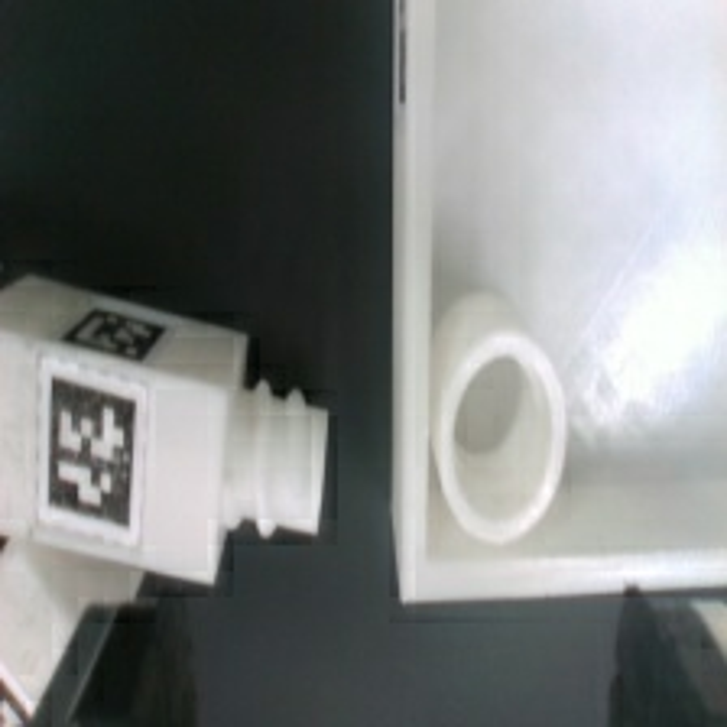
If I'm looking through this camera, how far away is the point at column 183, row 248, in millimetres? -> 149 millimetres
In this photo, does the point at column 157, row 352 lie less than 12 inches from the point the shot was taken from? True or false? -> true
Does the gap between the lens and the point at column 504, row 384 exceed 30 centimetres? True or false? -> false
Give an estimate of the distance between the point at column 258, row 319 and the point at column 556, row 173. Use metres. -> 0.091 metres
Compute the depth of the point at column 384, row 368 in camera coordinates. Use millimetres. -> 158 millimetres
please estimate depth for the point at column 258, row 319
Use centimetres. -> 15.3 centimetres
